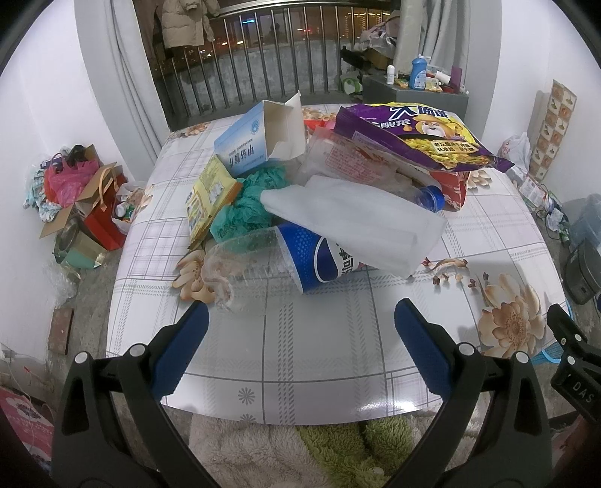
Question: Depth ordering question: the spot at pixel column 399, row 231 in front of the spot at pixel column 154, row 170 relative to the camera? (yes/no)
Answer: yes

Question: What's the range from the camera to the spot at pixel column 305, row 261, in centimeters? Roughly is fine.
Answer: 17 centimetres

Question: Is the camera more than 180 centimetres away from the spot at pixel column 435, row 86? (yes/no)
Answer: no

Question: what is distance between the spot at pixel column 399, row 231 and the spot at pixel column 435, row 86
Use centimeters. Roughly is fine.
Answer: 121 centimetres

